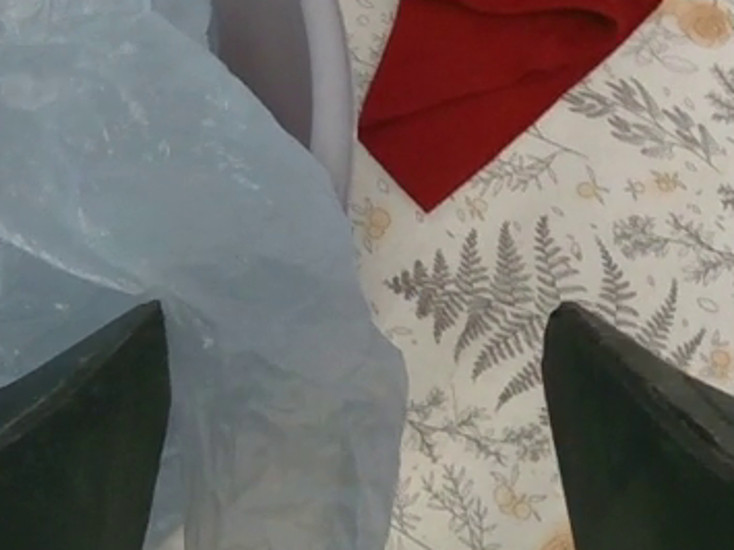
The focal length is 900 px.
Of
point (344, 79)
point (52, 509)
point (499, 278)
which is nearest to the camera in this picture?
point (52, 509)

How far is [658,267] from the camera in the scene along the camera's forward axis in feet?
1.48

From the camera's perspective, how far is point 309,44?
0.20m

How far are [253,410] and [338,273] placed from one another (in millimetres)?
28

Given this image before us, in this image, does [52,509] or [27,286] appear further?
[27,286]

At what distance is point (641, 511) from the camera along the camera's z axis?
9.9 cm

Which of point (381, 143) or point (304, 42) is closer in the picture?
point (304, 42)

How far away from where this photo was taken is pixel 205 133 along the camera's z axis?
0.16m

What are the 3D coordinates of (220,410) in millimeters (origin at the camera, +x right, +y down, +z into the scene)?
(-26, 24, 159)

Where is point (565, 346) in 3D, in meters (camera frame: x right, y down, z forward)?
(0.029, 0.010, 0.133)

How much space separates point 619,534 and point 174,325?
80mm

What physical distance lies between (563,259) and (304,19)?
0.936 ft

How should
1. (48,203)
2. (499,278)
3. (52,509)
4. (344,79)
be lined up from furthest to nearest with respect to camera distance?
(499,278) > (344,79) > (48,203) > (52,509)

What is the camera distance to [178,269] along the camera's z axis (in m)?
0.15

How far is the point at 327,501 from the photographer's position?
0.16m

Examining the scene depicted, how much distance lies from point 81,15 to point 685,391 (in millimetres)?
125

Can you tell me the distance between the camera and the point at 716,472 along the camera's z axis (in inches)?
3.08

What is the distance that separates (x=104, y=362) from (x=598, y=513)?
66 millimetres

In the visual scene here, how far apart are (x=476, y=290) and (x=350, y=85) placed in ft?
0.88

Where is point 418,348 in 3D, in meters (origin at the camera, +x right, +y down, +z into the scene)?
(0.025, 0.036, 0.446)

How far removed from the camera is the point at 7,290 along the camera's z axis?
0.15 meters

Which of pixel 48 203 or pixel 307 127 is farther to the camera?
pixel 307 127

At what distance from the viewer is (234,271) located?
0.507ft
